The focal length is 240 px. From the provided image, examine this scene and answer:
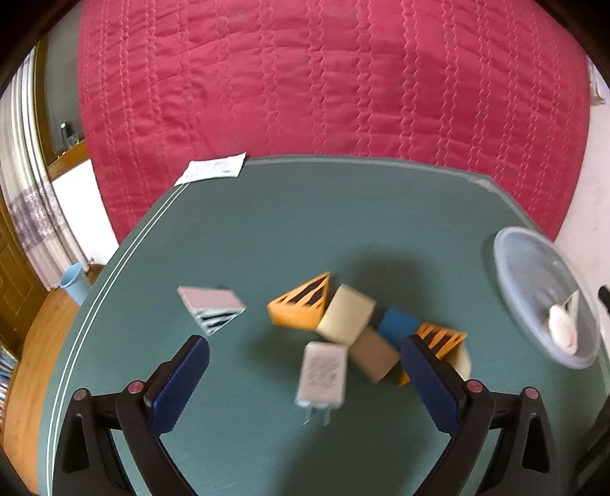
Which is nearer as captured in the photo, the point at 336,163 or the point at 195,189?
the point at 195,189

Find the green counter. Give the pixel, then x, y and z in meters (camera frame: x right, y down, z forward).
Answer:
(267, 229), at (-0.049, -0.049, 0.292)

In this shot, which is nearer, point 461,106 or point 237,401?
point 237,401

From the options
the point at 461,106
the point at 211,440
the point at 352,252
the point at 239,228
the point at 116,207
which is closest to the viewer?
the point at 211,440

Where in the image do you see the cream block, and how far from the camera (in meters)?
[346,315], 0.166 meters

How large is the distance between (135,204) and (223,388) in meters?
0.690

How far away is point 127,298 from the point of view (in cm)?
21.4

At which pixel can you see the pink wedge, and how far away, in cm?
(212, 307), 17.6 cm

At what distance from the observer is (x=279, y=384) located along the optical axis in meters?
0.158

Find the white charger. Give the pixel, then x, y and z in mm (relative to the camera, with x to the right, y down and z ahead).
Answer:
[323,376], at (11, 71, 142)

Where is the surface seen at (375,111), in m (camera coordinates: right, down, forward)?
(0.149, -0.337, 0.412)

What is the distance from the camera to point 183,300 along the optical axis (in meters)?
0.214

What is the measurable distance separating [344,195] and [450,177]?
285 millimetres

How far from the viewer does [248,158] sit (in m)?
0.493

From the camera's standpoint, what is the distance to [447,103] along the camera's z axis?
36.1cm

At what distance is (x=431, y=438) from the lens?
118 mm

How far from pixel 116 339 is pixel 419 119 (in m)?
0.650

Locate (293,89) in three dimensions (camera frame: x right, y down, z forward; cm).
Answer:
(-2.8, -37.4, 39.0)

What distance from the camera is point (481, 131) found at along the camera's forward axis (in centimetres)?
38.5

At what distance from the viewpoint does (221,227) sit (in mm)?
300

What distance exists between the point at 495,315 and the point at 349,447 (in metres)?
0.194
